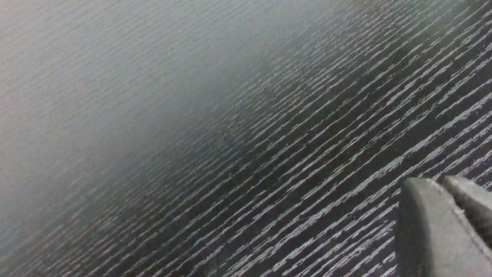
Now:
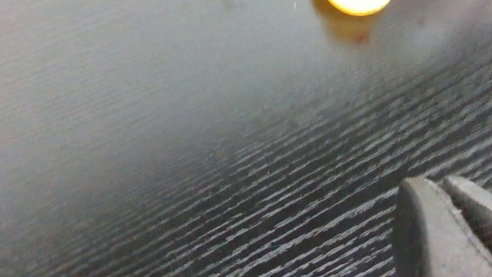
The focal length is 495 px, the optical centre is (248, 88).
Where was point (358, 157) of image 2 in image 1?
[380, 112]
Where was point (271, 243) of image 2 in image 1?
[299, 217]
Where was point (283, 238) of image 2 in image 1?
[311, 209]
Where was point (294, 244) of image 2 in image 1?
[323, 214]
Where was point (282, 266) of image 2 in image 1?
[314, 238]
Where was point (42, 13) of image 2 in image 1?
[31, 12]
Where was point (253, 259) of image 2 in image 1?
[283, 235]
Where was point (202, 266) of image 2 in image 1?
[233, 249]
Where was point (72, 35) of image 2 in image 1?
[65, 31]
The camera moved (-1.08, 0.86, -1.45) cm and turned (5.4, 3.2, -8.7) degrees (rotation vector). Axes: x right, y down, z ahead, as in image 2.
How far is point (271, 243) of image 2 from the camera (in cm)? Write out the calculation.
Same point in image 1: (299, 217)
Lens distortion: small
Without the rotation = (299, 217) rotated by (-5.4, -3.2, 8.7) degrees = (248, 272)
Shift in y = 272 - 243 = 29 px
Pixels from centre = 272 - 88 = 184 px
Depth = (focal length * move down - pixels from centre * move ahead) / shift = (495 * 0.86 - 184 * (-1.45)) / 29 = (425.7 - (-266.8)) / 29 = 692.5 / 29 = 23.9 cm
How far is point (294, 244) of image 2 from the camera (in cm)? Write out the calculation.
Same point in image 1: (323, 214)
Lens distortion: small
Without the rotation = (323, 214) rotated by (-5.4, -3.2, 8.7) degrees = (273, 272)
Shift in y = 272 - 244 = 28 px
Pixels from centre = 272 - 88 = 184 px
Depth = (focal length * move down - pixels from centre * move ahead) / shift = (495 * 0.86 - 184 * (-1.45)) / 28 = (425.7 - (-266.8)) / 28 = 692.5 / 28 = 24.7 cm
